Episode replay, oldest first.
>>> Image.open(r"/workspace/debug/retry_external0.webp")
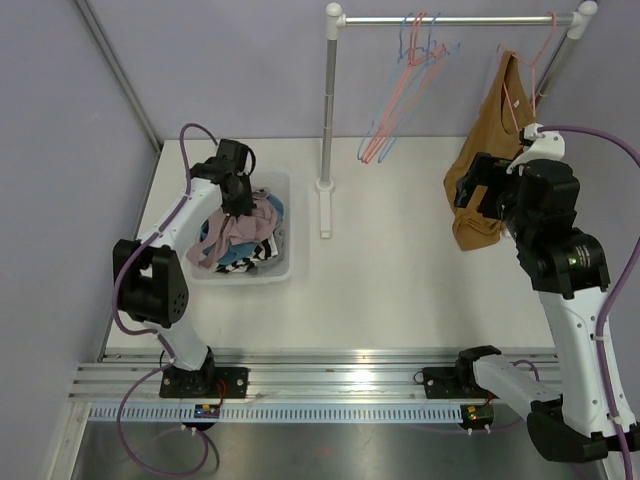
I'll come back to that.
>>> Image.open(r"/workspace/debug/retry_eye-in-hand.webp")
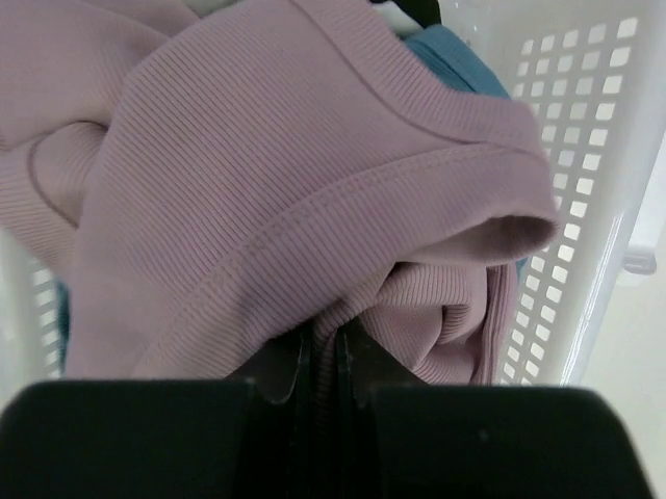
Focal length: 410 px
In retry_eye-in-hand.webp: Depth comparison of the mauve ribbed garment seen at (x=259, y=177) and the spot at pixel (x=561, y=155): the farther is the spot at pixel (x=561, y=155).
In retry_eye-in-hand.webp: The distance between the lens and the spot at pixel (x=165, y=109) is 5 in.
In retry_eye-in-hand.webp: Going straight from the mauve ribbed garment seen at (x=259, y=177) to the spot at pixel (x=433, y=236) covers 2 in.
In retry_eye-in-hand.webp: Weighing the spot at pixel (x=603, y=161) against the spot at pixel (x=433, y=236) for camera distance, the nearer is the spot at pixel (x=433, y=236).
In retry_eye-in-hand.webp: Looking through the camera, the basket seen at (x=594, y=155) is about 7 in away.
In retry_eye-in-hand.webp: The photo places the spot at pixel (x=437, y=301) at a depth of 5 in.
